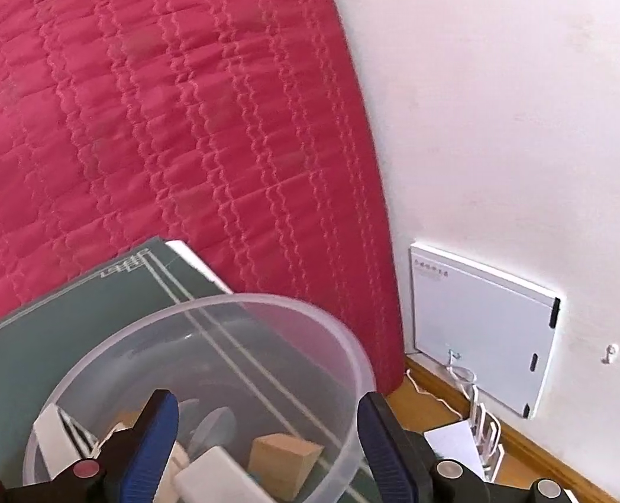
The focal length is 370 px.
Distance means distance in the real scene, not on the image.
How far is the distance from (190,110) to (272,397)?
1.738ft

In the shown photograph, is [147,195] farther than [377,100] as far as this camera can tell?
No

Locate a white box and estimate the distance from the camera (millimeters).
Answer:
(226,495), 121 millimeters

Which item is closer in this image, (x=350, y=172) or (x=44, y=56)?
(x=44, y=56)

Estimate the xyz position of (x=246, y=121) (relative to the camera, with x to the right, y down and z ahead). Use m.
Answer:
(-0.111, -0.244, 0.643)

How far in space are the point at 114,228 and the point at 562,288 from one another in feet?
2.645

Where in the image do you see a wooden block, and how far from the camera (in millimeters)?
(284, 463), 160 millimeters

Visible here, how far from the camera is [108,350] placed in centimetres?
25.0

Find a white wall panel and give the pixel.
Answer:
(483, 327)

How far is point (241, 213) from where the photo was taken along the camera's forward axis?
26.41 inches

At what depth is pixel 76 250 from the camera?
520 millimetres

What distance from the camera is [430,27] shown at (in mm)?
576

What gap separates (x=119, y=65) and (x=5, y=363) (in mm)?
491

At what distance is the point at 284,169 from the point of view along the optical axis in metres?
0.705

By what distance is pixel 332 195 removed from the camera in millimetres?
776

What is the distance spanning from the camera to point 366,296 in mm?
901

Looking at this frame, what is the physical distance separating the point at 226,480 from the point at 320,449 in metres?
0.063

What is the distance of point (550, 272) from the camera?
22.74 inches

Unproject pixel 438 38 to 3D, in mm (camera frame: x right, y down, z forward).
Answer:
(251, -408, 576)

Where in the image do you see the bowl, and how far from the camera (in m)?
[323,333], 0.236 m

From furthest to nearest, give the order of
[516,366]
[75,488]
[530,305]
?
[516,366] → [530,305] → [75,488]
